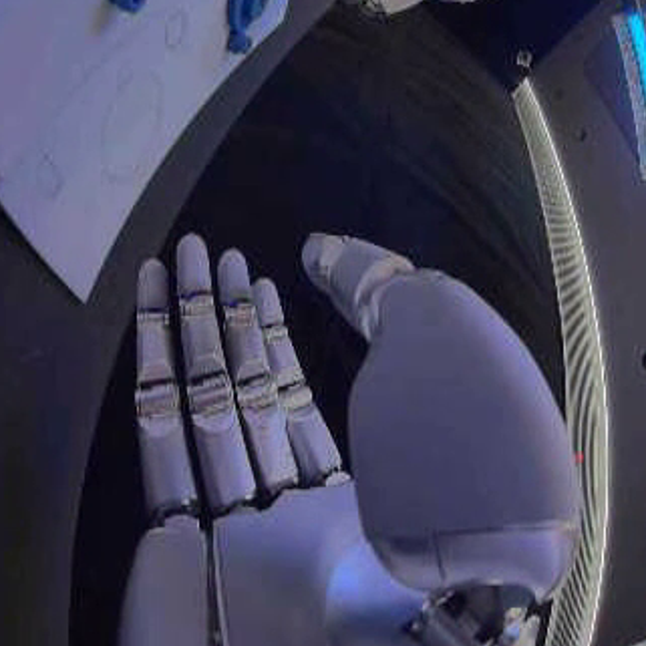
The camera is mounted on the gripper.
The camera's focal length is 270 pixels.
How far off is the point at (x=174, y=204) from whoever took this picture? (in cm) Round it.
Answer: 29 cm
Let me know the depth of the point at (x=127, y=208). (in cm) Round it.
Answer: 19 cm
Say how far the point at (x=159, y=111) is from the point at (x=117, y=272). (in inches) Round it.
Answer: 5 in
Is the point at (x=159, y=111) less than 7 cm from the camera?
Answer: nope
